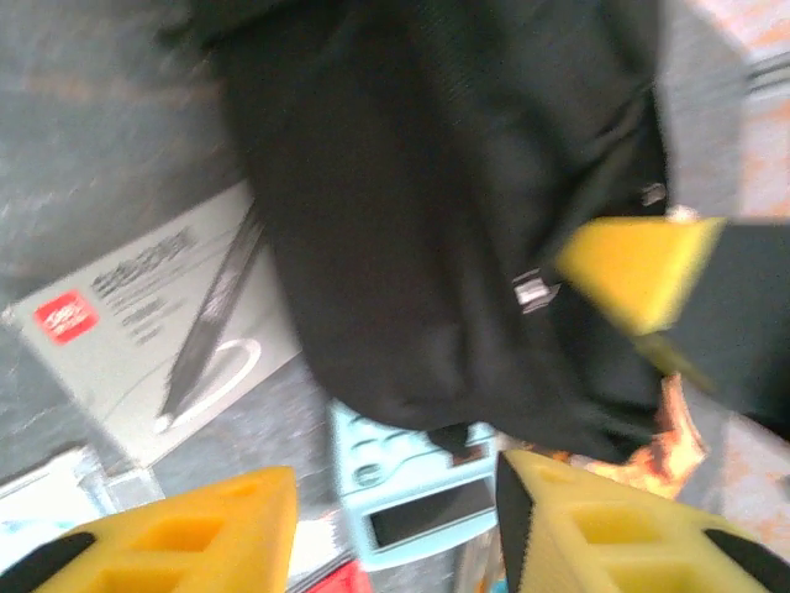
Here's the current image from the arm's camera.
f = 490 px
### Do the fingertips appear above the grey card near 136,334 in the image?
No.

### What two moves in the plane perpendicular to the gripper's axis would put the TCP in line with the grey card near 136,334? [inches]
Left 4.2 in / down 1.1 in.

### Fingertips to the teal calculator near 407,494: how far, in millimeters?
212 mm.

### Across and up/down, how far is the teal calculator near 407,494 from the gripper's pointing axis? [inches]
Right 0.3 in / down 6.3 in.

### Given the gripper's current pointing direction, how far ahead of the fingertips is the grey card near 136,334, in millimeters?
103 mm.

